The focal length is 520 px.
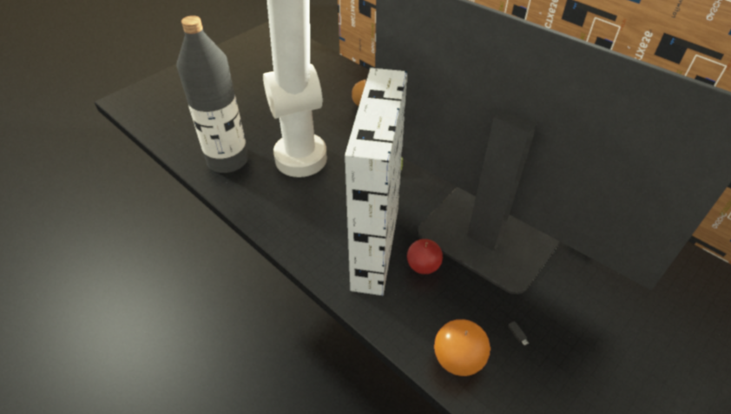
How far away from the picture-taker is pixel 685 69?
1.049 m

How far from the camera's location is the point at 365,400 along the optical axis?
1.382 meters

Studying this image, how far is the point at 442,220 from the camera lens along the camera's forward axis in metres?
0.972

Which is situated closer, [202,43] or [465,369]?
[465,369]

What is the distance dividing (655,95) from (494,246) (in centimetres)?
38.2

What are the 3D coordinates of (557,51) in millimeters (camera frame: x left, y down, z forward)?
(-241, -195, 655)

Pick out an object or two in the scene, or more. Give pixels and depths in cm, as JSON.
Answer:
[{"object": "plug", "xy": [517, 332], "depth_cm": 81.9}, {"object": "bottle", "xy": [211, 99], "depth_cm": 94.1}, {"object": "monitor", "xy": [551, 142], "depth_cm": 74.1}, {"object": "box", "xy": [374, 178], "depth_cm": 67.4}]

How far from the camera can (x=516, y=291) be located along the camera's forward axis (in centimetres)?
86.9

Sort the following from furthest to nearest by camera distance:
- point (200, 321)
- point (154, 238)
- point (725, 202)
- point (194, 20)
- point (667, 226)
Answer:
1. point (154, 238)
2. point (200, 321)
3. point (725, 202)
4. point (194, 20)
5. point (667, 226)

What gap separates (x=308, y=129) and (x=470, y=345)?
51.3 centimetres

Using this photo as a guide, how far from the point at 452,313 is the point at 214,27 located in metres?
2.336

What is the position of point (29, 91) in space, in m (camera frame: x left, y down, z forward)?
(1.489, -0.512, 2.317)

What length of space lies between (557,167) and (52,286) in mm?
1553

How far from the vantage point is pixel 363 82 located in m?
1.185

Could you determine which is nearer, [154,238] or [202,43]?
[202,43]

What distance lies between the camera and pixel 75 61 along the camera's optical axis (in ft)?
8.139

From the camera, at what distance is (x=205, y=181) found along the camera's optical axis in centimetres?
105.6

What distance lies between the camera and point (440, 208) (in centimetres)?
99.2
